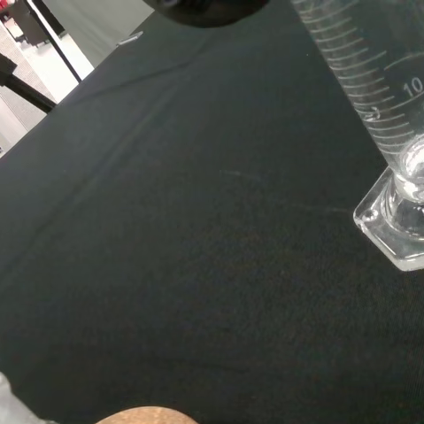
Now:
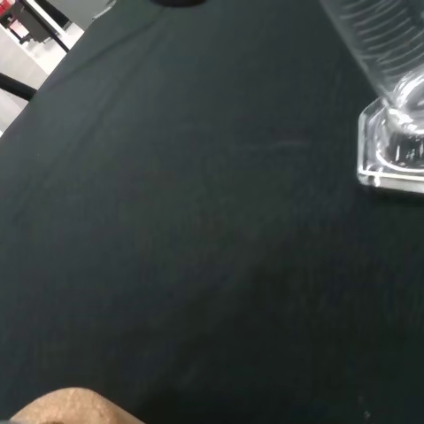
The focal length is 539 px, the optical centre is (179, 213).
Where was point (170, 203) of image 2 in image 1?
[218, 244]
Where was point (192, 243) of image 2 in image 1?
[245, 286]
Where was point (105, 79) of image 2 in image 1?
[137, 108]
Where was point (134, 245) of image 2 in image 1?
[182, 278]
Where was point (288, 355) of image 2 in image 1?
[351, 403]
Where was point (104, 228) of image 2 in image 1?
[146, 256]
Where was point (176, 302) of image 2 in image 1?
[232, 339]
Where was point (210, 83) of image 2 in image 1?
[255, 136]
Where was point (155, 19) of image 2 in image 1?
[189, 60]
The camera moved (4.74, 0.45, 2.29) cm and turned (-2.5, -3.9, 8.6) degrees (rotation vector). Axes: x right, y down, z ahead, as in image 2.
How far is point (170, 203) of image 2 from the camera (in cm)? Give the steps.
Match in image 1: (218, 244)
Lens distortion: small
With the camera's turn undone = (218, 244) rotated by (2.5, 3.9, -8.6) degrees = (257, 212)
Parallax in x = 257 - 170 = 87 px
Pixels from centre = 257 - 179 = 78 px
Depth = (focal length × move right - pixels from centre × move ahead) / parallax = (539 × 4.74 - 78 × 2.29) / 87 = (2554.86 - 178.62) / 87 = 2376.24 / 87 = 27.3 cm
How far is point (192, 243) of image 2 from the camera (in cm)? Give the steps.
Match in image 1: (245, 286)
Lens distortion: small
With the camera's turn undone = (245, 286) rotated by (2.5, 3.9, -8.6) degrees = (291, 249)
Parallax in x = 291 - 192 = 99 px
Pixels from centre = 291 - 179 = 112 px
Depth = (focal length × move right - pixels from centre × move ahead) / parallax = (539 × 4.74 - 112 × 2.29) / 99 = (2554.86 - 256.48) / 99 = 2298.38 / 99 = 23.2 cm
